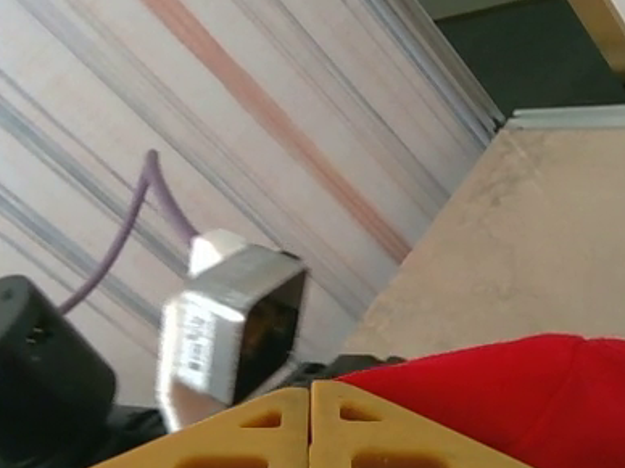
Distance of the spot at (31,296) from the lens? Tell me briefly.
The camera sees the spot at (31,296) at a depth of 9.5 in.

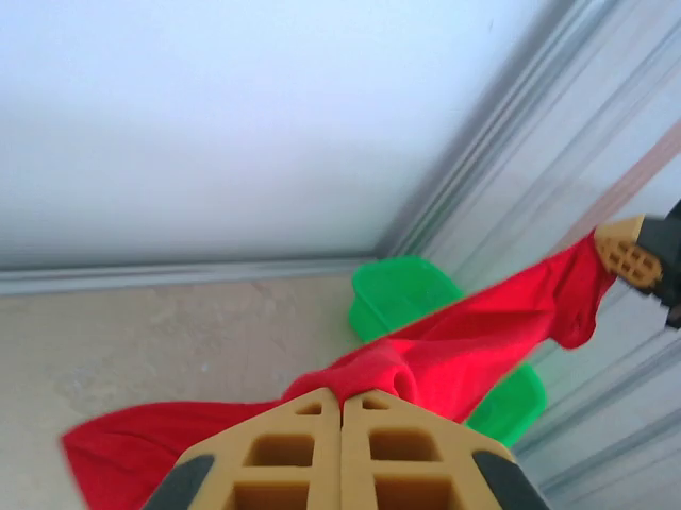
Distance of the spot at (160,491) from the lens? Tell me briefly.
The camera sees the spot at (160,491) at a depth of 2.2 in.

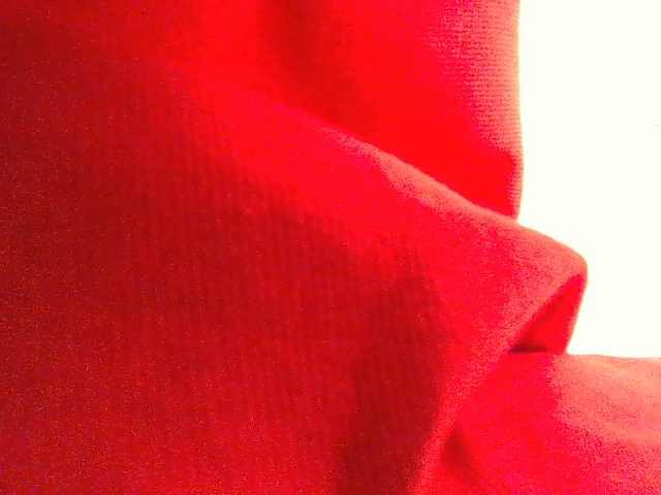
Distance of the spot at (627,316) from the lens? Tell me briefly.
The camera sees the spot at (627,316) at a depth of 10.2 in.

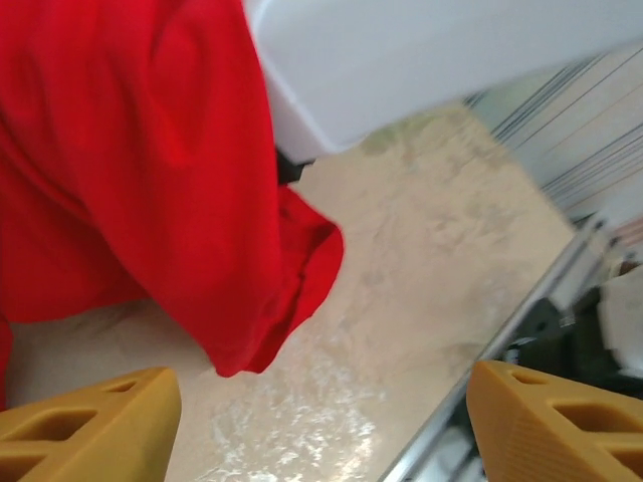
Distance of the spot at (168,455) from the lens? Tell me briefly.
The camera sees the spot at (168,455) at a depth of 3.5 in.

